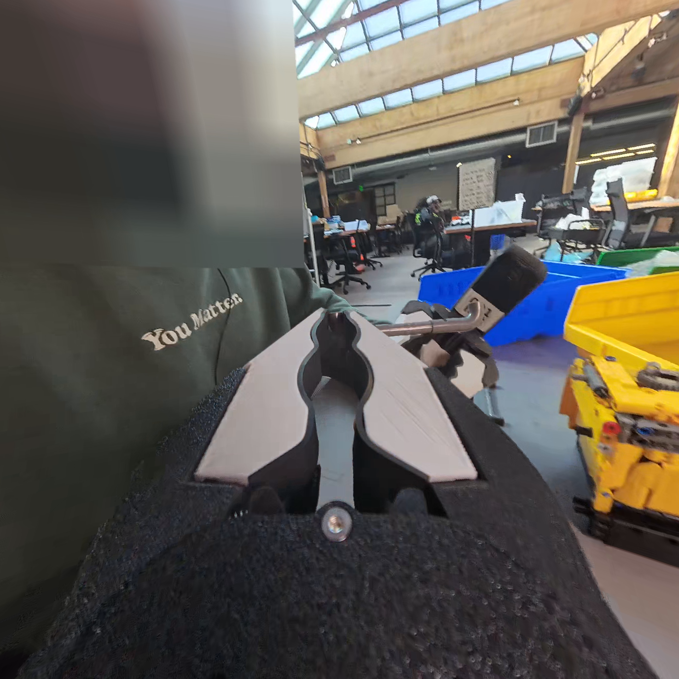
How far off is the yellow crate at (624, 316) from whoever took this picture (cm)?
41.1 centimeters from the camera.
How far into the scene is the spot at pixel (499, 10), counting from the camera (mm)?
Looks like 3631 millimeters.
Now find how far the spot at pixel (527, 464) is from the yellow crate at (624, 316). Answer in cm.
I'd say 50.8 centimeters.
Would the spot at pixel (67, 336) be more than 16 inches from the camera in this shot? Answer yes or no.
No
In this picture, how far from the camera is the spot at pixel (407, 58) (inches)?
The spot at pixel (407, 58) sits about 161.5 inches away.
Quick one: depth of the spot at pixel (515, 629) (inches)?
The camera is 1.6 inches from the spot at pixel (515, 629).
